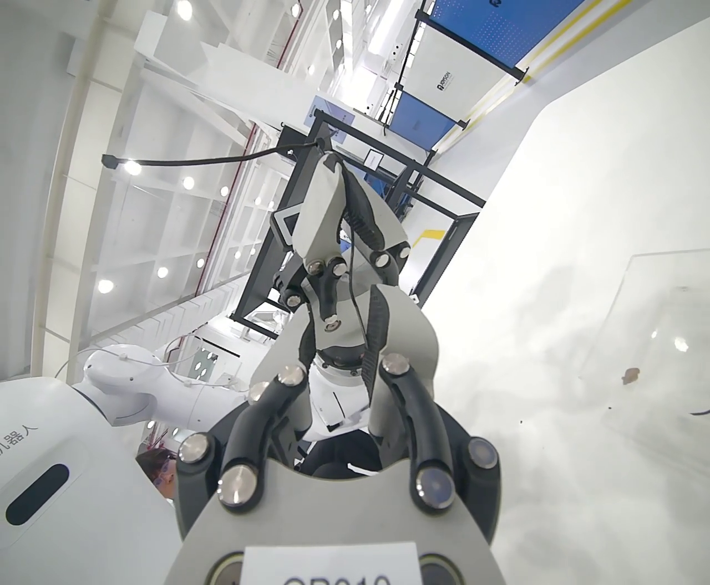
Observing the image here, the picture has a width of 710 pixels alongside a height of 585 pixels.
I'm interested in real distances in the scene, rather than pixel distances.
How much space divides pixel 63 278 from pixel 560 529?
11.706 ft

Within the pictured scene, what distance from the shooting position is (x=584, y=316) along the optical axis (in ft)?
0.743

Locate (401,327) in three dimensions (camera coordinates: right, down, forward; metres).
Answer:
(0.019, 0.014, 0.094)

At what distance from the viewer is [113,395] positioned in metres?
0.419

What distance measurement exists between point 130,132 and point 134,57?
745 millimetres

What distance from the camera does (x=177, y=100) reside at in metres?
2.796

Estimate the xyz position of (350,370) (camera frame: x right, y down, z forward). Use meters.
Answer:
(0.003, 0.073, 0.235)

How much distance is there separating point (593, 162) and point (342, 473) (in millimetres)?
1026

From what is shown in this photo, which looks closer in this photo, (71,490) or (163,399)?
(71,490)

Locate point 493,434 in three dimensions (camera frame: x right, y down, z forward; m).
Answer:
(0.150, 0.149, 0.265)

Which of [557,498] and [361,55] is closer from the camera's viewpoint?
[557,498]

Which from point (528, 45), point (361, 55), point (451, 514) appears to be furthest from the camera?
point (361, 55)

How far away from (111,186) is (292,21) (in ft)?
11.389

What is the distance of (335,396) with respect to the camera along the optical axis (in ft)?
0.868

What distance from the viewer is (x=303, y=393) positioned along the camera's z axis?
0.081 meters

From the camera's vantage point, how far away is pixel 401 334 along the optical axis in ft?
0.305

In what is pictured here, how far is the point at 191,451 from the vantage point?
67mm

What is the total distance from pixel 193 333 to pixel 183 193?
95.19 inches

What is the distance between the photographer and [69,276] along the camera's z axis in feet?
7.787

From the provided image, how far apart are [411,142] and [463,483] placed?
15.978ft

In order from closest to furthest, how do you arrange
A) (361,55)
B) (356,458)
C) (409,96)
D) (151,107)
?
(356,458) → (151,107) → (409,96) → (361,55)

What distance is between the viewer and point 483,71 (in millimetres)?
2545
